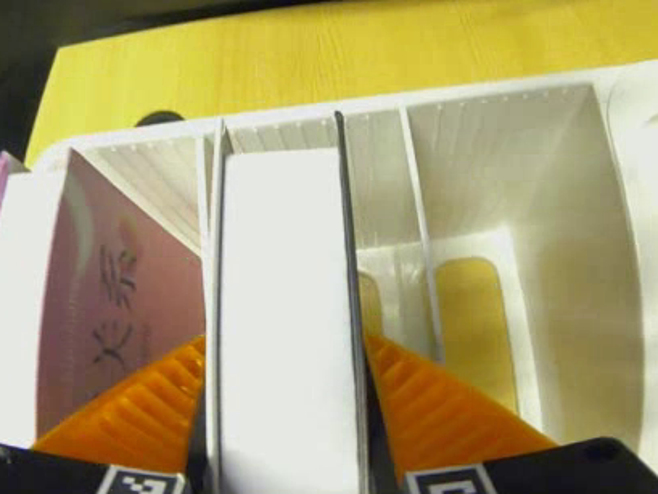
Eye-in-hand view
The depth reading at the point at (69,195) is 13.9 centimeters.
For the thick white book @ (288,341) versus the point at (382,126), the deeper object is the point at (382,126).
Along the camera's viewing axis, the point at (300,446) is 11.1 centimeters out.
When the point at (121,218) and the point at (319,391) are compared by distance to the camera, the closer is the point at (319,391).
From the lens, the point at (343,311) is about 13.0 centimeters away.
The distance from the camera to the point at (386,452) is 9.7 centimeters.
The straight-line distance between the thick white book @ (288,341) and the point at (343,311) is 1.6 centimeters.
